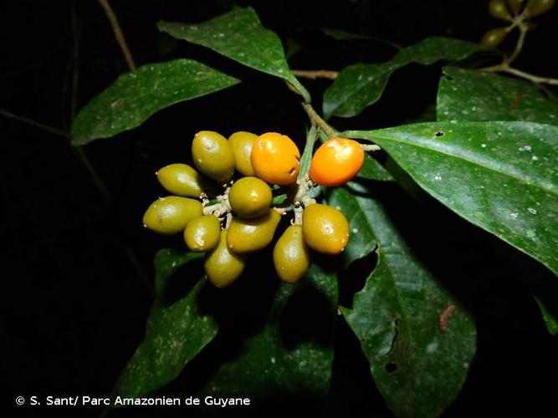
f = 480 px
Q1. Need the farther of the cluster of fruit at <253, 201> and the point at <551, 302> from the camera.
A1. The point at <551, 302>

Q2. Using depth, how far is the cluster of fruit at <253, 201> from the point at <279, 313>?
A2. About 8.2 centimeters

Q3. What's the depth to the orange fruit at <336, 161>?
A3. About 14.5 centimeters

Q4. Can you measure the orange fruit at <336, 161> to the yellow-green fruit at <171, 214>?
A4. About 5.3 centimeters

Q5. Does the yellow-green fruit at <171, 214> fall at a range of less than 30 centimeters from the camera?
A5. Yes

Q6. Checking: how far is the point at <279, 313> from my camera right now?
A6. About 20.6 centimeters

